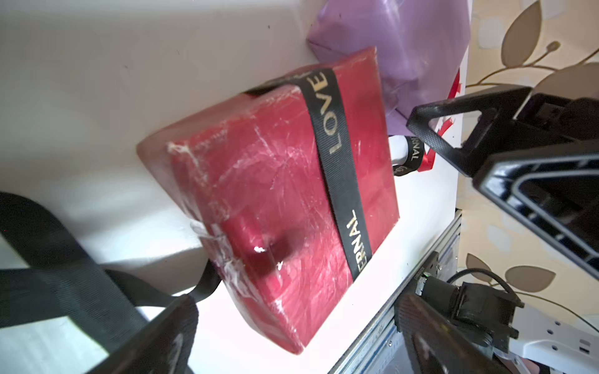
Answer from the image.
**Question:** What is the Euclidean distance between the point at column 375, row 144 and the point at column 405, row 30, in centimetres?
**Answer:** Roughly 7.7 centimetres.

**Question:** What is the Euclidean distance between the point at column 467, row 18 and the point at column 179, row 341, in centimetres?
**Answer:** Roughly 33.2 centimetres.

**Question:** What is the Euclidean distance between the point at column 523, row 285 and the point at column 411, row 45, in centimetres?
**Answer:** Roughly 76.0 centimetres.

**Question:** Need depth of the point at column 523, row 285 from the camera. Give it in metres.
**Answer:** Roughly 0.567 metres.

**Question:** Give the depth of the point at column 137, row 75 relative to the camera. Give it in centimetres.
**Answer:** Roughly 11.6 centimetres.

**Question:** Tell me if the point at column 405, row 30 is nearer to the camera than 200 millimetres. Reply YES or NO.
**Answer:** YES.

